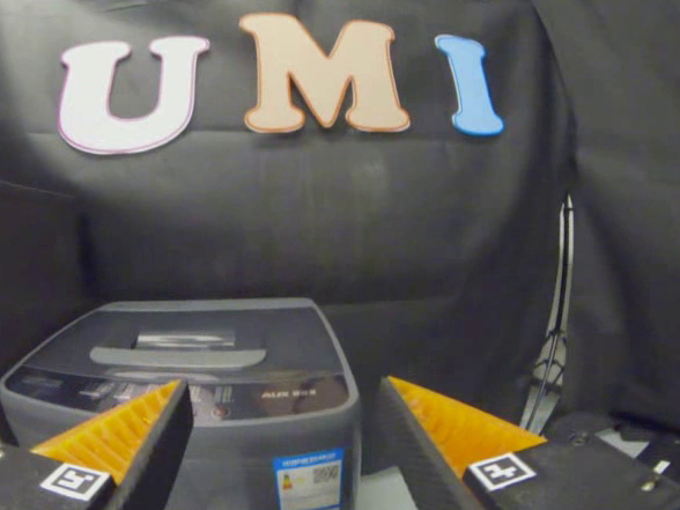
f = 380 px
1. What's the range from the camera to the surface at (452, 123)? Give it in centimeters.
46.2 centimeters
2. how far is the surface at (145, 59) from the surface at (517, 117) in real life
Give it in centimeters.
52.8 centimeters
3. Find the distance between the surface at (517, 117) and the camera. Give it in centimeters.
50.4 centimeters
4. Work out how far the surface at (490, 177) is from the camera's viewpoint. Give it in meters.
0.485 meters
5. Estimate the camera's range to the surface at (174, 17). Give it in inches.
13.9 inches
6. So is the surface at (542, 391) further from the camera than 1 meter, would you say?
no
